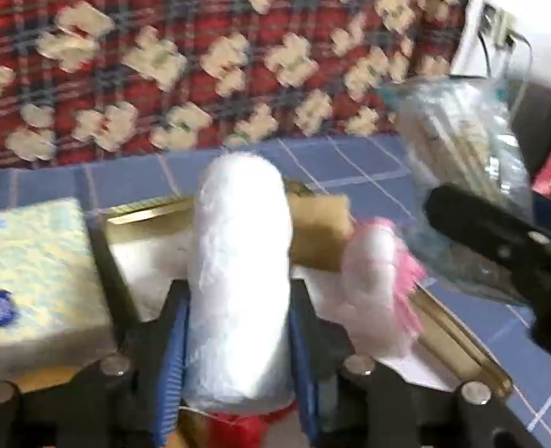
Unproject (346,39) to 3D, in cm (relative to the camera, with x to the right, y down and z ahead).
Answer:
(10.4, -25.7, 49.8)

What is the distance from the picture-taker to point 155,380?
0.247ft

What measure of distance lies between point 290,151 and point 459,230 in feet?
1.386

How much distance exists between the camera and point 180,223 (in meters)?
0.338

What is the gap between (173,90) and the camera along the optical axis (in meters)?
0.430

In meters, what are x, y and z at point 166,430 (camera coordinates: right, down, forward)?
(-0.021, 0.043, 0.070)

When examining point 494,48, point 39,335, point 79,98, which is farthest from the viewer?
point 494,48

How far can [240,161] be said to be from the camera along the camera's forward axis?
127 millimetres

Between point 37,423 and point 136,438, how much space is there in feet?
0.071

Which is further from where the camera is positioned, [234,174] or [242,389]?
[234,174]

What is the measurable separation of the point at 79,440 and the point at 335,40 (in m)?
0.538

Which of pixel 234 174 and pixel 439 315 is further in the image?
pixel 439 315

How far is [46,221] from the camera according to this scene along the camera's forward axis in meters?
0.251

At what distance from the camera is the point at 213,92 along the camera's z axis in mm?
462

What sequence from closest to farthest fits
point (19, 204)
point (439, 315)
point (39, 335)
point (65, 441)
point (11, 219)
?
point (65, 441) < point (39, 335) < point (11, 219) < point (439, 315) < point (19, 204)

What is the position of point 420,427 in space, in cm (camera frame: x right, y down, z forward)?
(3.1, 4.2, 6.9)

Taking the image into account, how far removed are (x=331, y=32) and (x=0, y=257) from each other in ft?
1.545

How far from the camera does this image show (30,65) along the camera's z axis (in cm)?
30.7

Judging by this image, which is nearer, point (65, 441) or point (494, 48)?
point (65, 441)

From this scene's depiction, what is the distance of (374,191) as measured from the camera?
0.503 meters

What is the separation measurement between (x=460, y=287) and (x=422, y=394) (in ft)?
0.258

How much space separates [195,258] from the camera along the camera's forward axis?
111 millimetres

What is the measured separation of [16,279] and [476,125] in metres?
0.267
